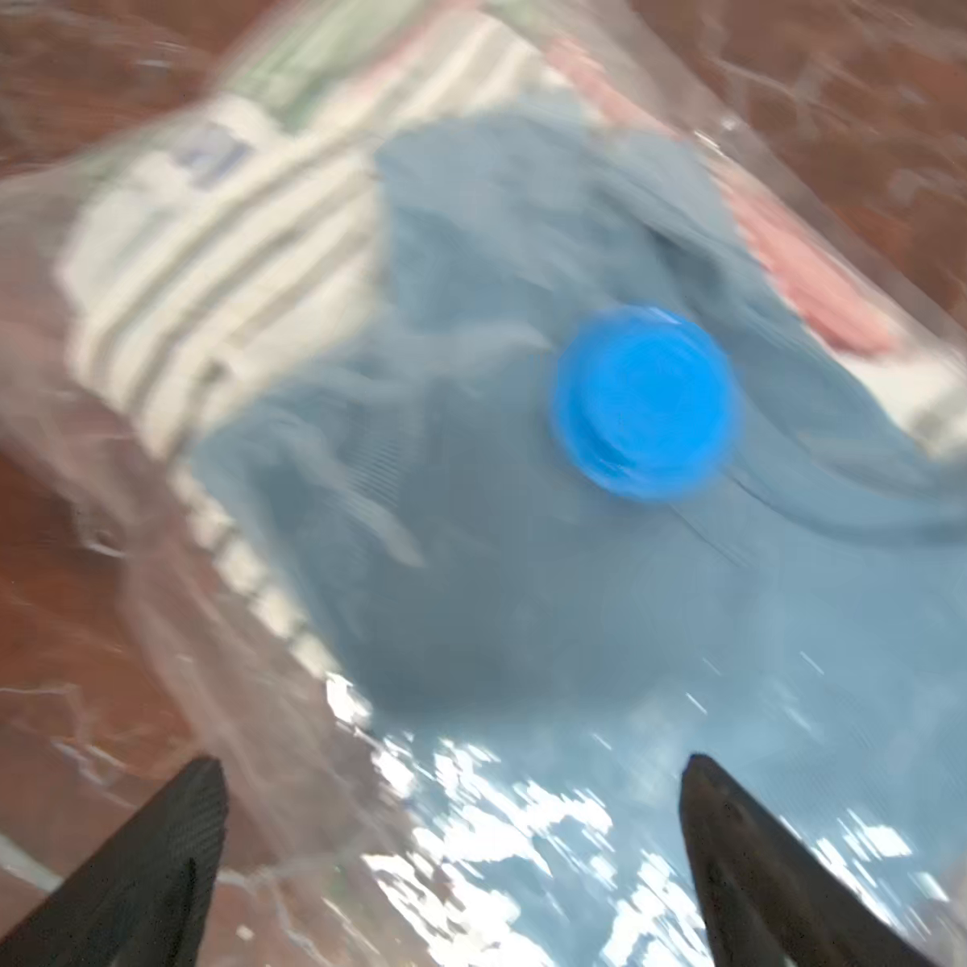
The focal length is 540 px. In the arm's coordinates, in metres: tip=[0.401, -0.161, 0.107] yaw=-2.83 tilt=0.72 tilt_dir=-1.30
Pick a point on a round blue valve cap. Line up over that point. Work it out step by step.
Round blue valve cap: at (644, 400)
Spot straight below the gripper: (435, 709)
Offset right in the image ≈ 0.057 m
Offset up in the image ≈ 0.082 m
Image right, in the arm's axes = (cos(yaw), sin(yaw)) = (cos(-2.83), sin(-2.83)) = (-0.952, -0.307)
Image up, in the arm's axes = (-sin(yaw), cos(yaw)) = (0.307, -0.952)
Move = offset right × image right + offset up × image up = 0.057 × (-0.952, -0.307) + 0.082 × (0.307, -0.952) = (-0.029, -0.096) m
New position = tip + move = (0.401, -0.161) + (-0.029, -0.096) = (0.372, -0.257) m
Length of the move = √((-0.029)² + (-0.096)²) = 0.100 m
Already lined up (within 0.02 m)? 0.100 ≥ 0.02, so no
